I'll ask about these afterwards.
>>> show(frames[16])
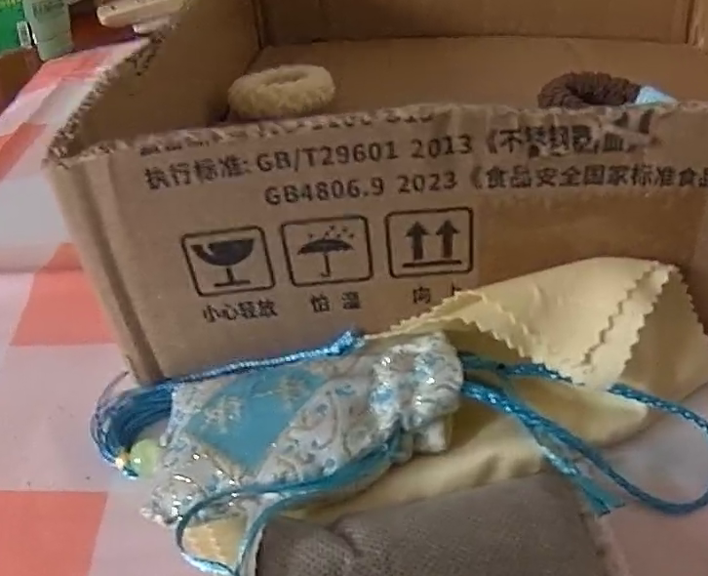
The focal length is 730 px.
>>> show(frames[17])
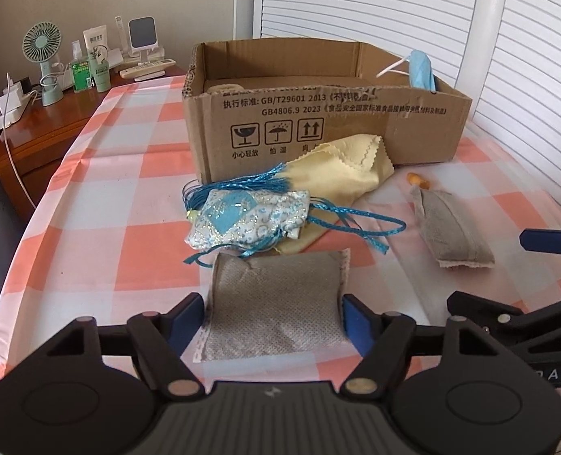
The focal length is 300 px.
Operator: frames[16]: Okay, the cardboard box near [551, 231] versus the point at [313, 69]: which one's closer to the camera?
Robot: The cardboard box near [551, 231]
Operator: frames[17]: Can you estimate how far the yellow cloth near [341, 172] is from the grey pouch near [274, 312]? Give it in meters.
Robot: 0.12 m
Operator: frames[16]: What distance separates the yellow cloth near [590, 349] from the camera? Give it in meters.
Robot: 0.16 m
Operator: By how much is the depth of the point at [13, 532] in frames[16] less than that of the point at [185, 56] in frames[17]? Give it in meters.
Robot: 0.68 m
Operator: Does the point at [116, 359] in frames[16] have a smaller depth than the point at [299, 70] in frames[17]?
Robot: Yep
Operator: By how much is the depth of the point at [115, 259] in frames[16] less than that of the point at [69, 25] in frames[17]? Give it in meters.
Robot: 0.38 m
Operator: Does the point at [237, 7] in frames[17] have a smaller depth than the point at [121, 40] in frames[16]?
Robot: Nope
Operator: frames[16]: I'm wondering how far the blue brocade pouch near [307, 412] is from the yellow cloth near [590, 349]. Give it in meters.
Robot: 0.07 m
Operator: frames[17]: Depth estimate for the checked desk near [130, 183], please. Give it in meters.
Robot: 0.23 m
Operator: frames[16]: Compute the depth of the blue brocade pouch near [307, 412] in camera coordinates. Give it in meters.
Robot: 0.16 m
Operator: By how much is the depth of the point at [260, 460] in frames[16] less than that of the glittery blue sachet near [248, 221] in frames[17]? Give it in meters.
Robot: 0.03 m
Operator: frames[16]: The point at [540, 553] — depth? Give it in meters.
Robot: 0.13 m
